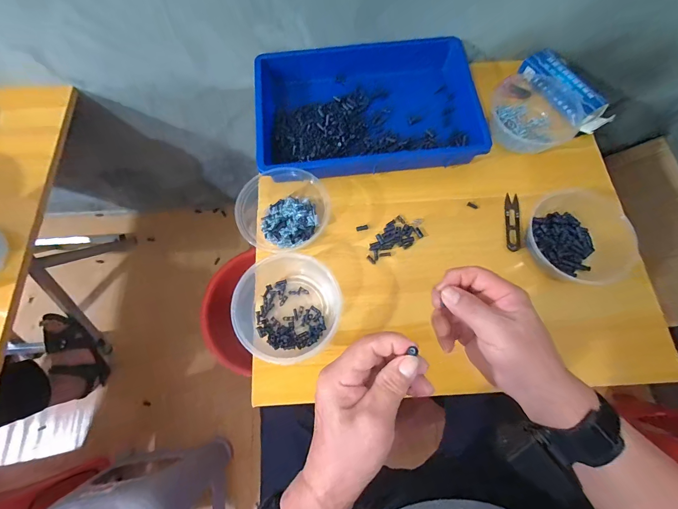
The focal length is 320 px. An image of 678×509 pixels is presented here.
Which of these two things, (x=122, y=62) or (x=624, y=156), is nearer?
(x=122, y=62)

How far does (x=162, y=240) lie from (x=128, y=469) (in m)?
0.663

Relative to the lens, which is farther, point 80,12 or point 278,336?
point 80,12

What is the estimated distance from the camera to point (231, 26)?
1.785ft

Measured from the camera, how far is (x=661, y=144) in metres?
0.780

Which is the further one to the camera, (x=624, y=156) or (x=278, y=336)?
(x=624, y=156)

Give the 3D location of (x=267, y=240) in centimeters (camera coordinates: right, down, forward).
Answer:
(-11.2, -2.2, 50.7)

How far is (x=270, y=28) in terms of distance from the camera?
0.547 m

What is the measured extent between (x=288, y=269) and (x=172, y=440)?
29.15 inches

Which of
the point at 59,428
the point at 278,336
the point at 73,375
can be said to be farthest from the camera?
the point at 59,428

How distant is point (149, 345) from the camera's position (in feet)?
3.200

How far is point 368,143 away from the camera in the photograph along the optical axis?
21.96 inches

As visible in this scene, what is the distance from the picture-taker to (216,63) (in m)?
0.600

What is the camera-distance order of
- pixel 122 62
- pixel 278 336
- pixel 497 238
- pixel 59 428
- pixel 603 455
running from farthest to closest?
pixel 59 428 > pixel 122 62 > pixel 497 238 > pixel 278 336 > pixel 603 455

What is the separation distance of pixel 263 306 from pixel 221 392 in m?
0.618

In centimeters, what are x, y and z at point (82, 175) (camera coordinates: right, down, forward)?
(-78.7, -24.3, 98.4)

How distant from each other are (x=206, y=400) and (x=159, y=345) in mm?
223

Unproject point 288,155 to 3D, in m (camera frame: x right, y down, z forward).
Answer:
(-0.084, -0.166, 0.537)

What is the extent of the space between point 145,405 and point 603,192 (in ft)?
3.877

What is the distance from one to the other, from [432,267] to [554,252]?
184mm

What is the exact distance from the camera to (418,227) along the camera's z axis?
20.21 inches

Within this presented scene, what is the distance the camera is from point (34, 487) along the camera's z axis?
2.289 feet

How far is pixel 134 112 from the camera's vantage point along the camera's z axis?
717mm
